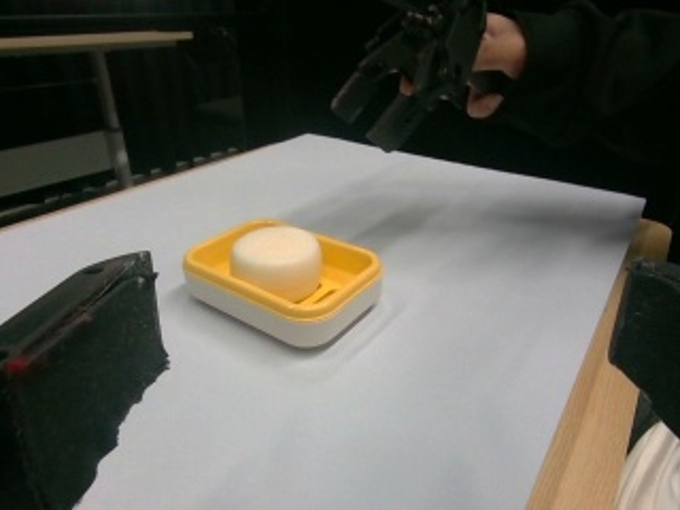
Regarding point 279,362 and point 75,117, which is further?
point 75,117

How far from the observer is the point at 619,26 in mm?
368

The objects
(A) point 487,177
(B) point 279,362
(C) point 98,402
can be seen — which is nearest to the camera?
(C) point 98,402

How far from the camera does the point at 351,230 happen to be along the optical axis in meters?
0.463

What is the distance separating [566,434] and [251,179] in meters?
0.464

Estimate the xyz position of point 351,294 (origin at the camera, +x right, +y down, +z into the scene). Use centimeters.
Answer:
(0.8, 2.6, 30.1)

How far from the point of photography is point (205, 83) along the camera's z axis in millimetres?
2367

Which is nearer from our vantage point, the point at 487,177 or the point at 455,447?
the point at 455,447

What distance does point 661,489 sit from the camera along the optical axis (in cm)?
21.5

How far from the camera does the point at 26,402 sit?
5.5cm

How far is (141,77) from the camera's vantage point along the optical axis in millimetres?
2145

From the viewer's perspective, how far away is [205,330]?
0.319m

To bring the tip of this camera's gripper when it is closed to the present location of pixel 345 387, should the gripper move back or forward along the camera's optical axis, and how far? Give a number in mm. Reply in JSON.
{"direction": "forward", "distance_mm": 159}

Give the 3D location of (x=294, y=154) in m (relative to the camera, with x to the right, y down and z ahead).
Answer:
(-0.069, -0.152, 0.697)

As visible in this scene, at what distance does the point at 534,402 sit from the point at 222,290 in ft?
0.676

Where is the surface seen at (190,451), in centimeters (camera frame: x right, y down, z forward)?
(-7.6, 10.0, 23.3)

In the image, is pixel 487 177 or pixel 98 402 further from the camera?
pixel 487 177

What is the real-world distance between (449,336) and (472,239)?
161mm

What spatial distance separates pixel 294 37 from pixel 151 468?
3.556ft

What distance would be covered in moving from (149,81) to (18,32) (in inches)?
41.96

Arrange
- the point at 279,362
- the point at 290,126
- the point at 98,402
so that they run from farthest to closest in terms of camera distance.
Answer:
the point at 290,126 > the point at 279,362 > the point at 98,402

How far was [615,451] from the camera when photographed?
9.08 inches

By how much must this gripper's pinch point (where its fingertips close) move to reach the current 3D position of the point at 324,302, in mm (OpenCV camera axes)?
(-20, 22, 173)

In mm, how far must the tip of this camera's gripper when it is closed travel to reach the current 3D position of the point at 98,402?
66

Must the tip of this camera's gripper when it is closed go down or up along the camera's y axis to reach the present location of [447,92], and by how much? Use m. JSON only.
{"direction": "up", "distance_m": 0.121}

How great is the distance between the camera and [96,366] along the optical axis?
0.227ft

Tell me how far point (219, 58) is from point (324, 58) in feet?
5.156
